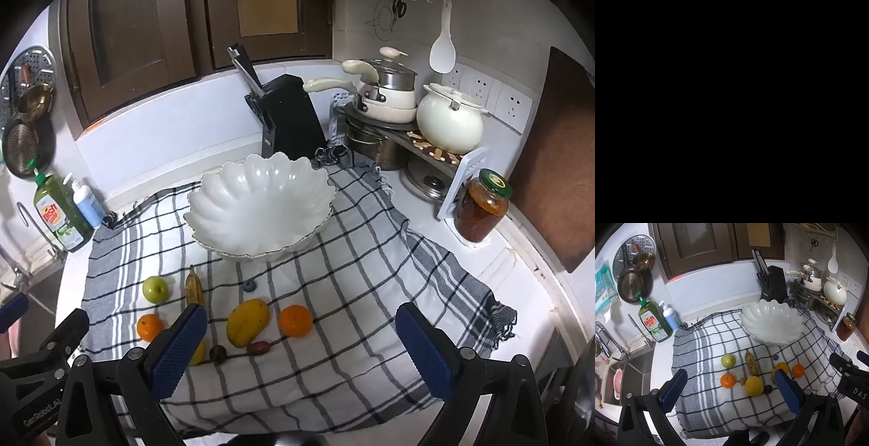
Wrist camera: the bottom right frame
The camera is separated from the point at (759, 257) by 13.5 inches.
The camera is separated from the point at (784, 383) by 3.2 inches.
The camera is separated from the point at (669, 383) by 2.9 inches.
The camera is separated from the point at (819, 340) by 14.3 inches.
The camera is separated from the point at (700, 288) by 19.2 inches.
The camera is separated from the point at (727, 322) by 20.5 inches.
